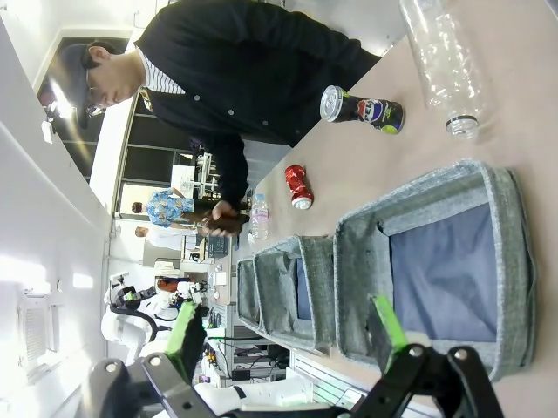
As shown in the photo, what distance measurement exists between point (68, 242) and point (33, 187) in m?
1.17

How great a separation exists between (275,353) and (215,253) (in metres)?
1.00

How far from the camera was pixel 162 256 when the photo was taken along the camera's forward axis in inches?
213.71

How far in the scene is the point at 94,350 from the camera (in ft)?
13.16

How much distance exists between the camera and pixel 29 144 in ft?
6.90

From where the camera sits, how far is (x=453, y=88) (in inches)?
14.26

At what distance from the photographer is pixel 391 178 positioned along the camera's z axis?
49.3 cm

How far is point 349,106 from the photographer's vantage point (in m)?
0.43

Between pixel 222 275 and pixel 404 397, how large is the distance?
2506mm

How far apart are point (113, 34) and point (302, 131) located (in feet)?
15.93

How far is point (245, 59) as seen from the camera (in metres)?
0.70

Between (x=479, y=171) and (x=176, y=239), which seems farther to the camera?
(x=176, y=239)

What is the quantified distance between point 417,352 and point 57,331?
149.97 inches

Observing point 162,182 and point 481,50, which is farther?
point 162,182

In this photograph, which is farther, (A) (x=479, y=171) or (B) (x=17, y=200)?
(B) (x=17, y=200)

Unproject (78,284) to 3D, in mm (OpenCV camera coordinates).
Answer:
(-2738, 928, 3582)

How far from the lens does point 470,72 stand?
1.086 feet

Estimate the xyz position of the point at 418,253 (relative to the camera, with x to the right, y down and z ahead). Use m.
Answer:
(0.199, 0.054, 0.415)

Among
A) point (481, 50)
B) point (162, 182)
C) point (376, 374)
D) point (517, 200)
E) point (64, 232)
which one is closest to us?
point (517, 200)

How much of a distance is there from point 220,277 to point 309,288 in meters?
2.12

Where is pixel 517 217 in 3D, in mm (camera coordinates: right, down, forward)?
(221, 1, 233)

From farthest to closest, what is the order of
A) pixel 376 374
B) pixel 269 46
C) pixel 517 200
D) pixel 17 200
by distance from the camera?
1. pixel 17 200
2. pixel 269 46
3. pixel 376 374
4. pixel 517 200

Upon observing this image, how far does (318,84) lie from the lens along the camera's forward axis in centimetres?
76.5
